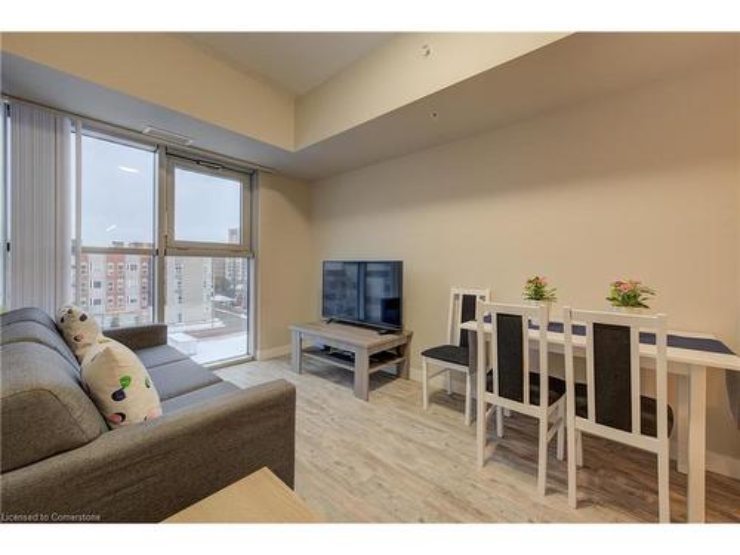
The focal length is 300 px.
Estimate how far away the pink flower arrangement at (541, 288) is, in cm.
211.1
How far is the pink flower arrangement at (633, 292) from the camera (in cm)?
178.8
